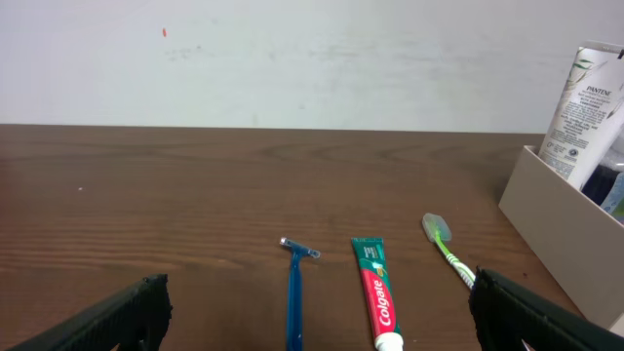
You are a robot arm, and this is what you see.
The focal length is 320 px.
Is the white tube at (588, 120)'s center x pixel coordinate less than the toothpaste tube at (367, 245)'s?
Options: yes | no
no
Camera's view: is rightward or leftward the way to push the blue razor at (299, 252) so it ends up touching the green toothbrush at (436, 228)?
Options: rightward | leftward
rightward
Tap the white tube at (588, 120) on its side nearest the toothpaste tube at (367, 245). Does it scoot left or right as the camera sees it?
Options: right | left
right
A pointer held at the green toothbrush at (436, 228) should indicate the blue razor at (299, 252). Which way in the image does it aim horizontally, right or left?
Options: left | right
left
Treating the image as a 2D array with row 0 at the bottom, is the white tube at (588, 120) in a lower-numbered row than the green toothbrush at (436, 228)?
Options: no | yes
no
